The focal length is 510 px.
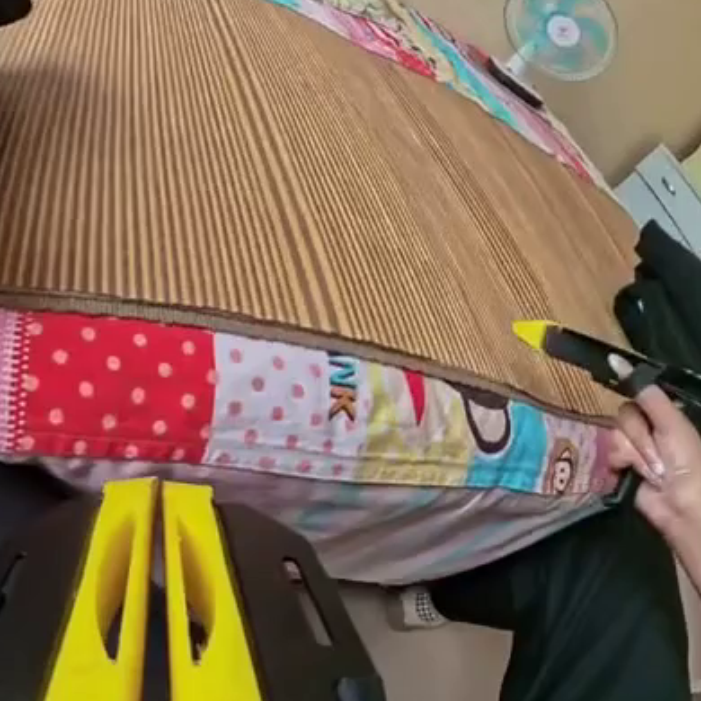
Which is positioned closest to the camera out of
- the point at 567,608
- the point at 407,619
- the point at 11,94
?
the point at 11,94

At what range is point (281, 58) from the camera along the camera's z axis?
31.25 inches

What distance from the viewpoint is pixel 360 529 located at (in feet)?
1.765

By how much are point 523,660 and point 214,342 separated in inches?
24.12

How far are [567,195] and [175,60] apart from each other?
109.3 cm

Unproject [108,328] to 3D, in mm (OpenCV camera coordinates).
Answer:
(-157, -20, 315)

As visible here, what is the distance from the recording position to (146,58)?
57.3 centimetres

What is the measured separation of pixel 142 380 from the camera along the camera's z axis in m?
0.317

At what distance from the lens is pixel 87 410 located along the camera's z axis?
0.291m

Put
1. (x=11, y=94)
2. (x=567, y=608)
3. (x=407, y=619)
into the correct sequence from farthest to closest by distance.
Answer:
(x=407, y=619)
(x=567, y=608)
(x=11, y=94)

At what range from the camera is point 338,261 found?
1.663ft

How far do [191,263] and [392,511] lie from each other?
12.18 inches

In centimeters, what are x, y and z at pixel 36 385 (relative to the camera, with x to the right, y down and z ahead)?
(-18.9, 1.4, 27.2)

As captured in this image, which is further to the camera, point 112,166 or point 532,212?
point 532,212

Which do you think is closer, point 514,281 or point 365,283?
point 365,283

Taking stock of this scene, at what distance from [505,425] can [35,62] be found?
0.637 metres

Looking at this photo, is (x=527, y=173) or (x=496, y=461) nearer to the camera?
(x=496, y=461)

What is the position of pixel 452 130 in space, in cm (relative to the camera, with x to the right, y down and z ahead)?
(23.3, -45.9, 106.7)

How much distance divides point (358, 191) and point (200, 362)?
36.5 cm

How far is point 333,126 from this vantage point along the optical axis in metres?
0.715

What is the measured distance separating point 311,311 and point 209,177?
0.170 meters

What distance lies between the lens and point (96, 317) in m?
0.315

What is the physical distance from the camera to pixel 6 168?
34.9cm
